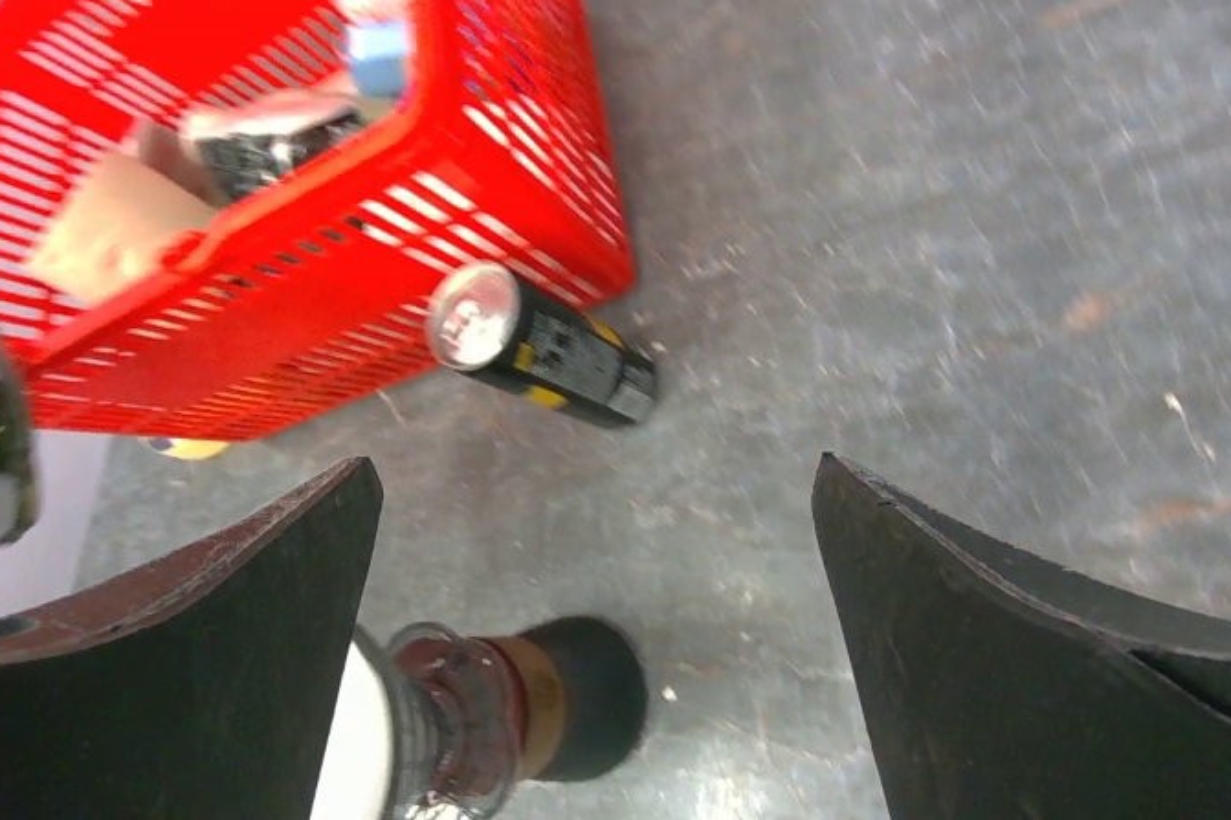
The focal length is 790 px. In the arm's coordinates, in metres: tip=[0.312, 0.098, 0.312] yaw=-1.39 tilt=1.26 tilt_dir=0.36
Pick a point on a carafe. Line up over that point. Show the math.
Carafe: pixel (474, 720)
Going straight down, the gripper lands at: (894, 582)
Offset right in the picture: about -0.147 m
Offset up in the picture: about -0.058 m
Picture right, in the arm's axes = (cos(yaw), sin(yaw)) = (cos(-1.39), sin(-1.39)) = (0.180, -0.984)
Picture up, in the arm's axes = (-sin(yaw), cos(yaw)) = (0.984, 0.180)
Move = offset right * picture right + offset up * picture up = -0.147 * (0.180, -0.984) + (-0.058) * (0.984, 0.180) = (-0.084, 0.134) m
Target = tip + move = (0.312, 0.098) + (-0.084, 0.134) = (0.228, 0.232) m
Length of the move = sqrt((-0.084)^2 + 0.134^2) = 0.158 m
Lined up already (within 0.02 m)? 0.158 >= 0.02, so no
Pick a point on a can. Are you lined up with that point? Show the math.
Can: pixel (543, 343)
Going straight down, the gripper lands at: (894, 582)
Offset right in the picture: about -0.127 m
Offset up in the picture: about 0.112 m
Picture right, in the arm's axes = (cos(yaw), sin(yaw)) = (cos(-1.39), sin(-1.39)) = (0.180, -0.984)
Picture up, in the arm's axes = (-sin(yaw), cos(yaw)) = (0.984, 0.180)
Move = offset right * picture right + offset up * picture up = -0.127 * (0.180, -0.984) + 0.112 * (0.984, 0.180) = (0.087, 0.145) m
Target = tip + move = (0.312, 0.098) + (0.087, 0.145) = (0.399, 0.243) m
Length of the move = sqrt(0.087^2 + 0.145^2) = 0.169 m
Lined up (within 0.02 m)? 0.169 >= 0.02, so no
